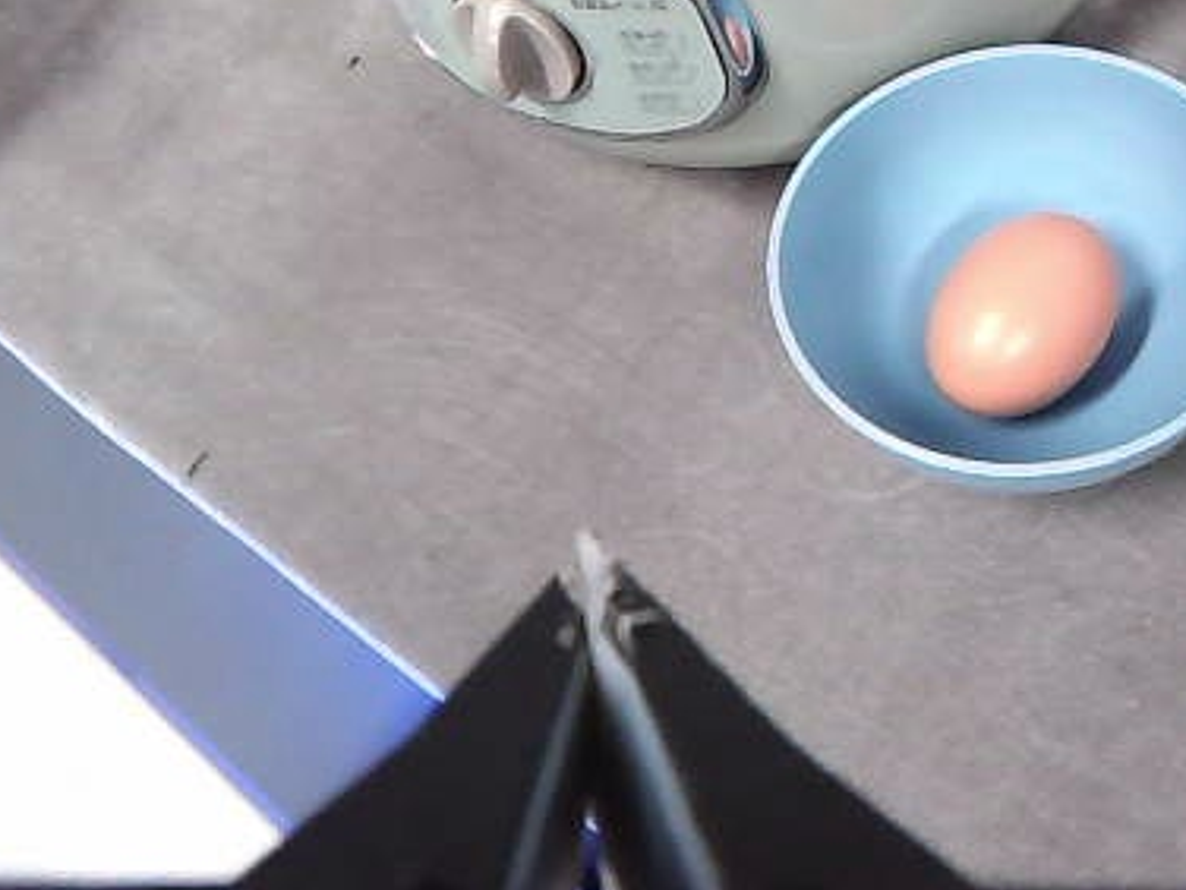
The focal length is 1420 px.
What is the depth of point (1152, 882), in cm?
32.6
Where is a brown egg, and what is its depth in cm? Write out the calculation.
Location: (1020, 317)
Edges: (969, 408), (1077, 219)
Apparent span = √((1077 - 969)² + (408 - 219)²) = 218 px
Real span ≈ 5.6 cm
Depth = focal length · real span / apparent span = 1420 · 5.6 / 218 = 36.5 cm
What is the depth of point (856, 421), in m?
0.34
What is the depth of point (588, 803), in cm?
11.7
